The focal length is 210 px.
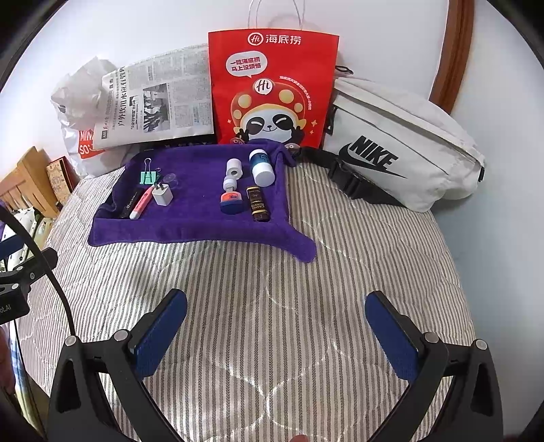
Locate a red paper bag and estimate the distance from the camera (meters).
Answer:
(272, 85), 0.319 meters

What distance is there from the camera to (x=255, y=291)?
10.08 inches

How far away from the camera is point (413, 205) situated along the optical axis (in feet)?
1.14

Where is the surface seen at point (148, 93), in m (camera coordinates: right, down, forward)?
(-0.264, -0.284, 0.303)

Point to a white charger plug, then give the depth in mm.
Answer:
[162, 194], 312 mm

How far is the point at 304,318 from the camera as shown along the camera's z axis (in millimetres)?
237

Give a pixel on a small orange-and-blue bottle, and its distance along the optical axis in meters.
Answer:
(232,201), 0.314 meters

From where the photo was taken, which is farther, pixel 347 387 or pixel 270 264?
pixel 270 264

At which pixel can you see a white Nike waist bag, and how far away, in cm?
[401, 149], 29.8 cm

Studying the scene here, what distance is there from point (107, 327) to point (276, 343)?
0.24 m

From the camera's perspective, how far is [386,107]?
0.912 feet

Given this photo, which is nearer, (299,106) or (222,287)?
(222,287)

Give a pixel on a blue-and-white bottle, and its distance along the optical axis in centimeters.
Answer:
(260, 168), 34.5 centimeters

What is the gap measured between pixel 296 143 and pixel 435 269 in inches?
14.50

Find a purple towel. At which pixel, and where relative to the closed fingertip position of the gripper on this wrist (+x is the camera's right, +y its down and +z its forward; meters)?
[190,224], offset (-0.117, -0.046, 0.141)

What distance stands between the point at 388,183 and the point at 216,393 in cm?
42.6

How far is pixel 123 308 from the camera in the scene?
222 millimetres

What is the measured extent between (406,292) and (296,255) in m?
0.18

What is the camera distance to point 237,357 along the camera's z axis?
203 mm

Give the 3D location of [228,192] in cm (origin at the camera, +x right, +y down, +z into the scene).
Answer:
(-7.6, -6.1, 32.7)

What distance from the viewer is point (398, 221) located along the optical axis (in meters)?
0.34

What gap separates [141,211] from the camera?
1.038 ft

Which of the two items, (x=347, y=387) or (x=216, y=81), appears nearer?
(x=347, y=387)
